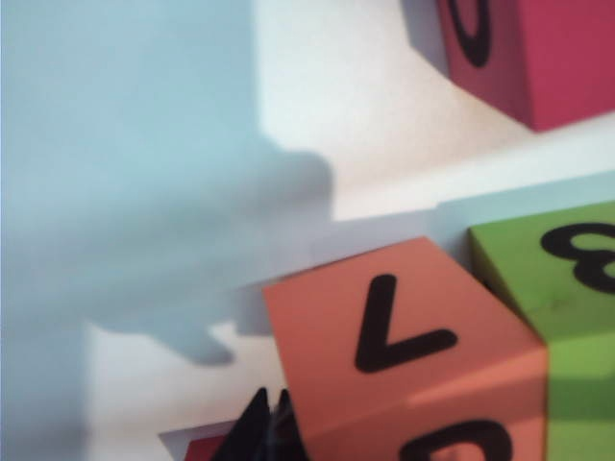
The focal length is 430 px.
<question>Need the farther of the point at 60,97 and the point at 176,346 from the camera.</question>
<answer>the point at 176,346</answer>
<question>Identify the one closer to the camera: the point at 314,161 or the point at 597,279.</question>
<answer>the point at 597,279</answer>
<question>From the viewpoint of this shot, is the point at 328,315 under 6in away? Yes or no?</question>
<answer>yes</answer>
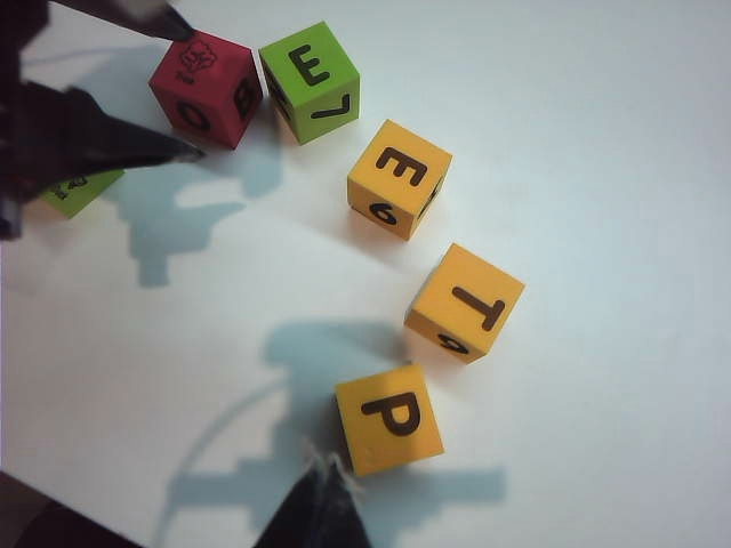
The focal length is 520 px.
<question>From the viewpoint of this shot, is the point at 151,193 under 22in away? Yes or no?</question>
<answer>yes</answer>
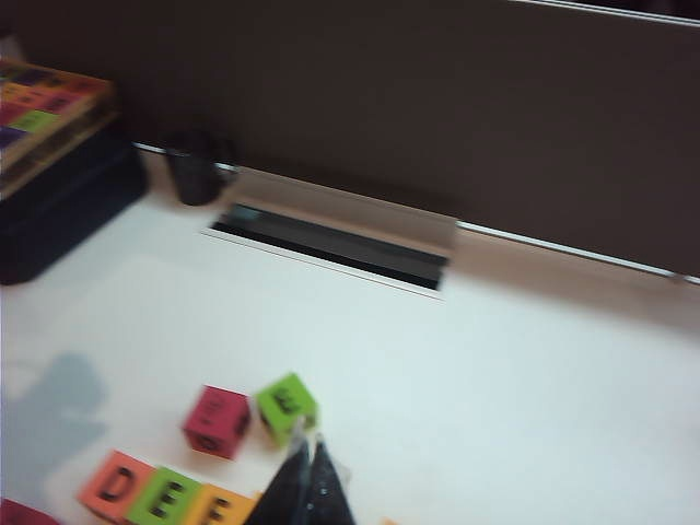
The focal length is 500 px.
<question>From the viewpoint of this shot, is the point at 93,275 under 60in away? Yes or no?</question>
<answer>yes</answer>
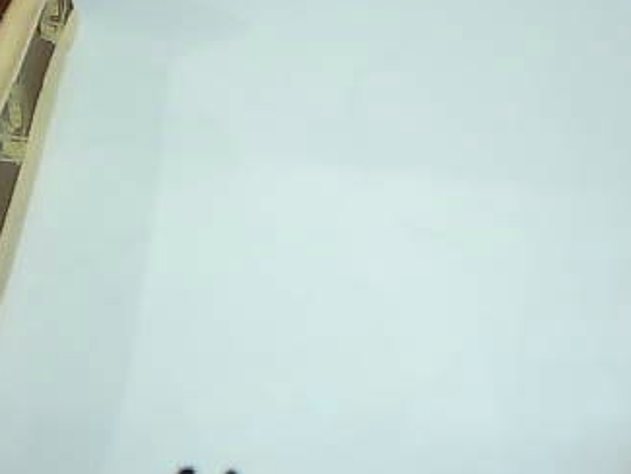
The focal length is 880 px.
<question>From the viewpoint of this shot, is the point at 4,63 under 19in away? Yes or no?</question>
<answer>yes</answer>
